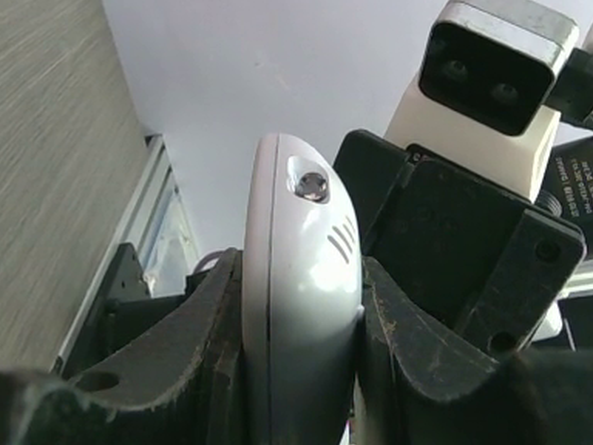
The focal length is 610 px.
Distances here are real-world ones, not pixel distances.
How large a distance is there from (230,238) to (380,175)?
62.4 centimetres

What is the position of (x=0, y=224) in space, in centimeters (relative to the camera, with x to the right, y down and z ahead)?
(-17.5, 0.1, 36.4)

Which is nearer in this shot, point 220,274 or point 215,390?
point 215,390

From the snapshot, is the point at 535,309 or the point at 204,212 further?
the point at 204,212

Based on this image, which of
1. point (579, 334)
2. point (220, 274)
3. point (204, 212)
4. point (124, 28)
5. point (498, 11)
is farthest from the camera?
point (579, 334)

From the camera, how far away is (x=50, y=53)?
0.460 metres

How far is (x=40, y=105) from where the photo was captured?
0.435 meters

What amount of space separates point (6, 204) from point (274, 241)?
1.081 feet

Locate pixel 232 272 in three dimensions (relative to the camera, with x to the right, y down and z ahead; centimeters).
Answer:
(-1.3, 1.0, 12.5)

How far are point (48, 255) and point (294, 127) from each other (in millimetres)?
374

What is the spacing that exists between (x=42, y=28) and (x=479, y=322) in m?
0.399

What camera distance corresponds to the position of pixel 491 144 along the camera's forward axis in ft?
0.689

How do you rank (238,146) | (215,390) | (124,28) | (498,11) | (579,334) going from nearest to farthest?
(215,390)
(498,11)
(124,28)
(238,146)
(579,334)

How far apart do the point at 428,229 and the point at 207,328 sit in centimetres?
12.5

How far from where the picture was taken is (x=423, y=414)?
0.172 feet

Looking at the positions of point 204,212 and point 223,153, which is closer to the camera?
point 223,153

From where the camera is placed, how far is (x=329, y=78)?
68.9cm

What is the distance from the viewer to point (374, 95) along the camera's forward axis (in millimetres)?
703

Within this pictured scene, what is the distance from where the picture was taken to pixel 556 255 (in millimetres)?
191

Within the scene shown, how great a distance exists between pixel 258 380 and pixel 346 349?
0.015 m

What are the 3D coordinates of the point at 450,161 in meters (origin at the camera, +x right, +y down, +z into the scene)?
(0.055, -0.022, 0.213)

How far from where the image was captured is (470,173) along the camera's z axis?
0.208 meters

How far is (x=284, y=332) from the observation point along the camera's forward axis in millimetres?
90
